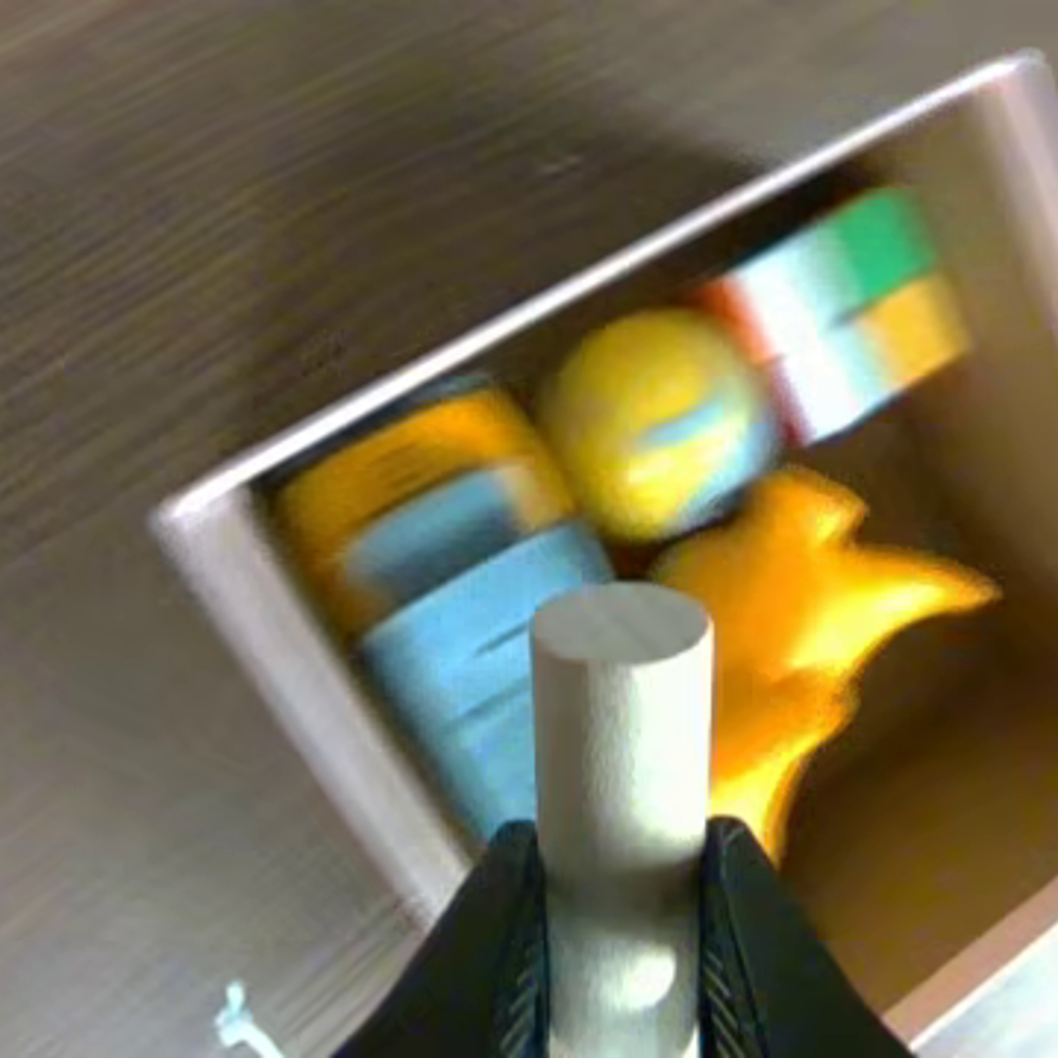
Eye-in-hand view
[INFO] breadth of the multicoloured two-by-two puzzle cube at pixel (836, 307): 56 millimeters.
[INFO] the multicoloured two-by-two puzzle cube at pixel (836, 307) observed depth: 246 millimeters.
[INFO] distance the multicoloured two-by-two puzzle cube at pixel (836, 307) to the yellow toy at pixel (659, 409): 56 millimeters.
[INFO] the yellow toy at pixel (659, 409) depth: 231 millimeters.
